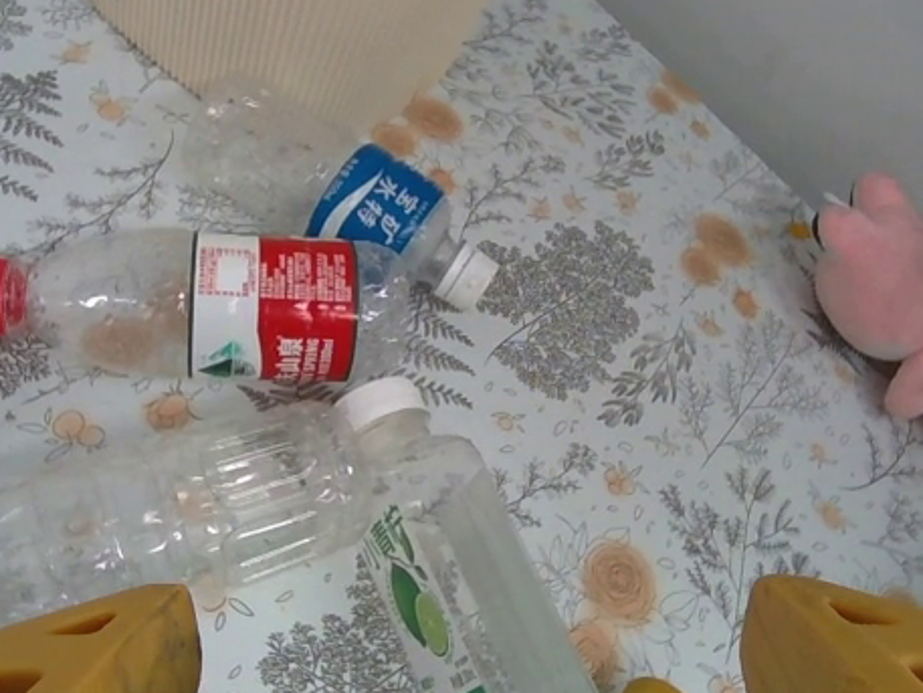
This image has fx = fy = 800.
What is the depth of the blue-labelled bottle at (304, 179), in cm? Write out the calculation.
Real span: about 16.1 cm
Endpoints: (195, 120), (489, 280)
Span in pixels = sqrt((489 - 195)^2 + (280 - 120)^2) = 335 px
Distance from the camera = focal length * real span / span in pixels = 800 * 16.1 / 335 = 38.4 cm
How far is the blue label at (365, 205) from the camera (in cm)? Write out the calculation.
Real span: about 4.5 cm
Endpoints: (331, 181), (411, 237)
Span in pixels = sqrt((411 - 331)^2 + (237 - 181)^2) = 98 px
Distance from the camera = focal length * real span / span in pixels = 800 * 4.5 / 98 = 36.7 cm
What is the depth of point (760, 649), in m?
0.089
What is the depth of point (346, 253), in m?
0.333
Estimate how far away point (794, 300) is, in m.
0.557
